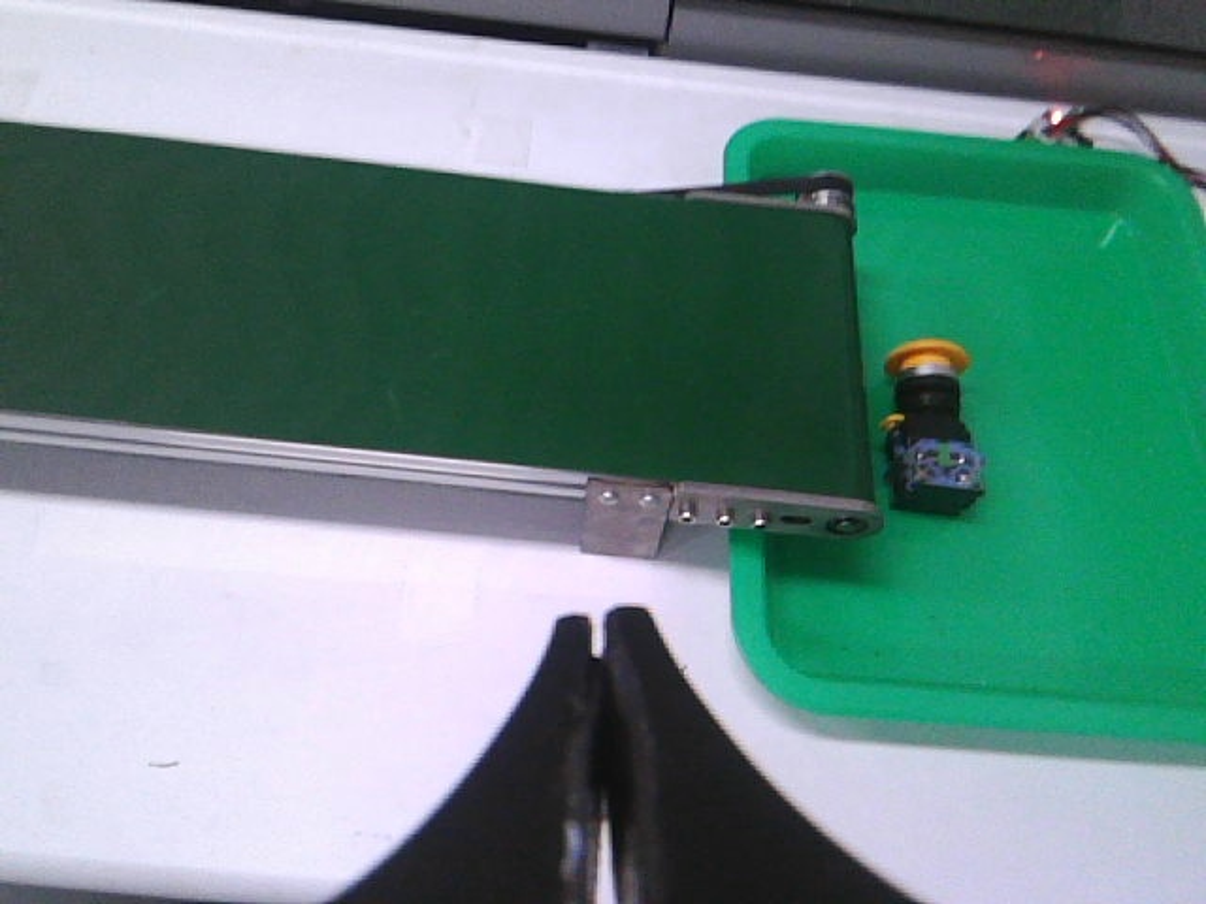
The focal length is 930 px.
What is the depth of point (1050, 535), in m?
0.423
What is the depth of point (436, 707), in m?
0.363
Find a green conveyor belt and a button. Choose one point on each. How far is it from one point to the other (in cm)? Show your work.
Green conveyor belt: at (417, 311), depth ≈ 37.8 cm
Button: at (928, 426), depth ≈ 41.1 cm
Gap across the image ≈ 22.4 cm
Depth gap = 41.1 - 37.8 = 3.3 cm
Total distance = √(gap across the image² + depth gap²) = √(22.4² + 3.3²) = 22.6 cm
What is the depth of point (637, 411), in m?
0.362
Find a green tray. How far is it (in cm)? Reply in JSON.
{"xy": [1056, 624], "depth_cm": 40.0}
